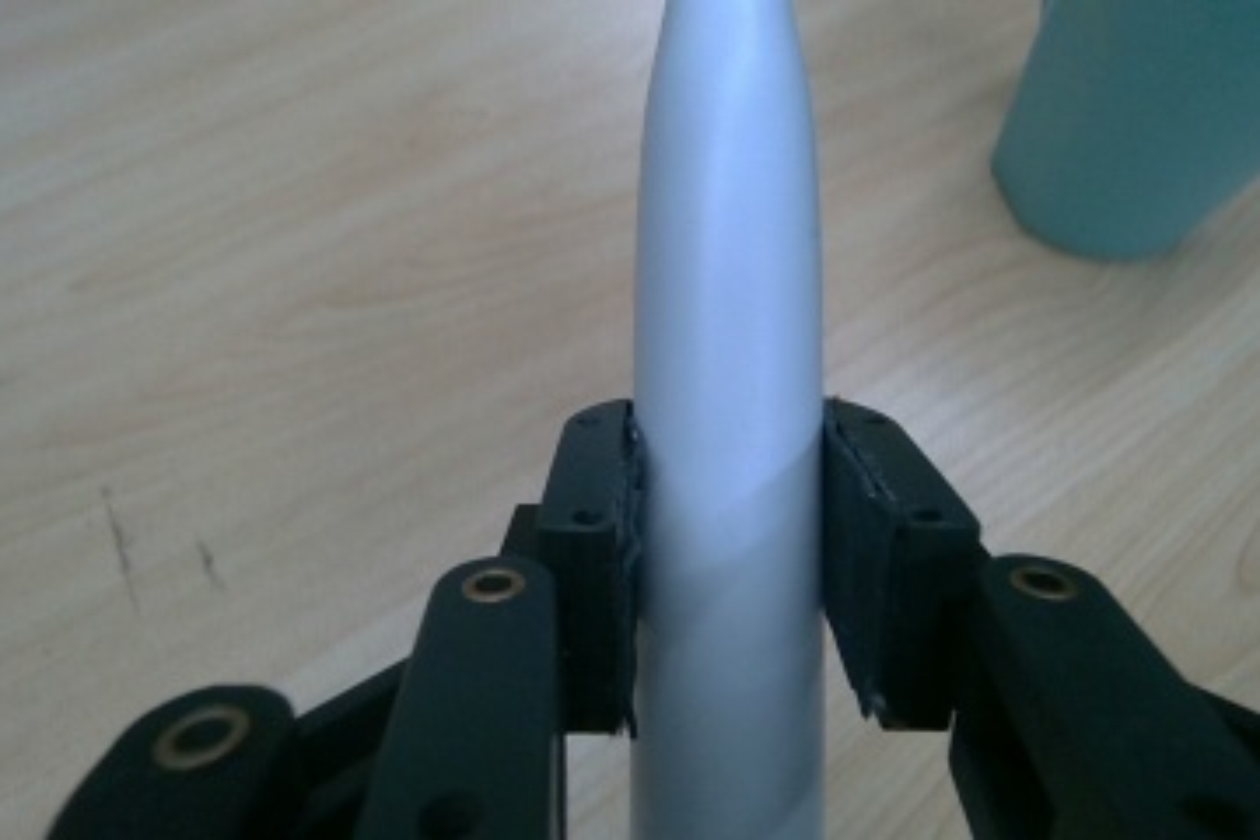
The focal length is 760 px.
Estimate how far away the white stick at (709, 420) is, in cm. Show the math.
Real size: about 2.2 cm
Endpoints: (638, 420), (817, 420)
Size in pixels = 817 - 638 = 179 px
Depth = focal length * real size / size in pixels = 760 * 2.2 / 179 = 9.3 cm
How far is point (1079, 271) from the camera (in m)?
0.26
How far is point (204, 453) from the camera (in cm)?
22.9
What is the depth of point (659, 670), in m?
0.09
